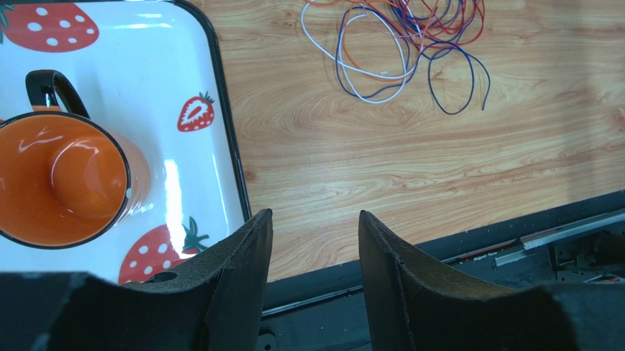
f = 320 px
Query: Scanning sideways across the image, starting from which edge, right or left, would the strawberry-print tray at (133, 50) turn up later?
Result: right
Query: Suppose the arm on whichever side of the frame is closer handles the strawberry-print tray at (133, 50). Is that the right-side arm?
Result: no
